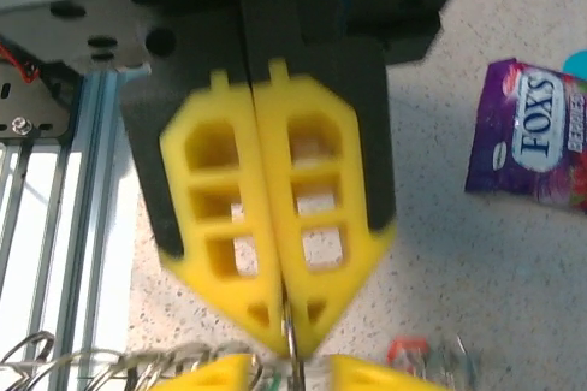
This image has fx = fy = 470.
(1) In a horizontally flipped, selfie-style version of this photo, is the snack packet at [565, 141] on the right or left?
Solution: left
(2) Would pushing the snack packet at [565, 141] toward the gripper mean moving it rightward in the camera's view?
Solution: no
